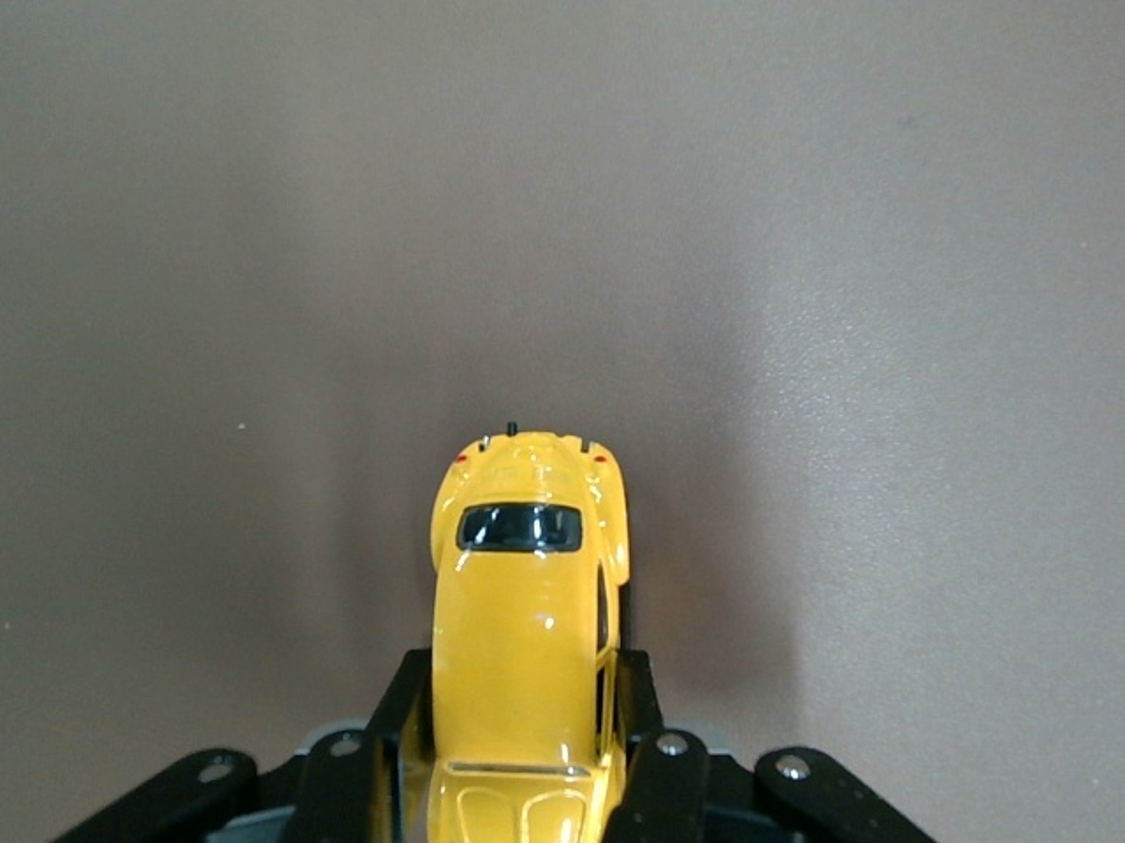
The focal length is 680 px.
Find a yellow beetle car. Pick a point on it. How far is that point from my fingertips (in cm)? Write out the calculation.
Where the fingertips would meet: pixel (525, 686), depth ≈ 16.4 cm
Yellow beetle car: pixel (529, 531), depth ≈ 13.7 cm
Ahead = object depth − fingertip depth = 13.7 − 16.4 = -2.7 cm
Right of the fingertips ≈ 0.3 cm
Down from the fingertips ≈ -4.2 cm
Straight-line distance = √(ahead² + right² + down²) = √((-2.7)² + 0.3² + (-4.2)²) = 5.0 cm
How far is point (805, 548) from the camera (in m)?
0.163
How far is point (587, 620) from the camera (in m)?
0.135
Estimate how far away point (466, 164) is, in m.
0.178
